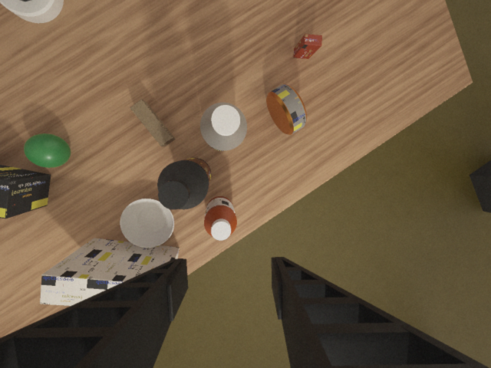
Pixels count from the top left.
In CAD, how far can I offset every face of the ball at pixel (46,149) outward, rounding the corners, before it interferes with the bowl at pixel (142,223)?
125 mm.

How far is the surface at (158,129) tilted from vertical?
89°.

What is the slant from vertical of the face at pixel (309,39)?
89°.

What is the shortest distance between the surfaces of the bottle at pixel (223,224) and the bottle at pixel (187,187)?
29 mm.

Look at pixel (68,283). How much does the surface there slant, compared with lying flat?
0°.

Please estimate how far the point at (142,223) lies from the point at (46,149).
191 mm.

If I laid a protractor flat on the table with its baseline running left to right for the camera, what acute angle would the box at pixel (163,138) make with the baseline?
54°.

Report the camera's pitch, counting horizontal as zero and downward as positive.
78°.

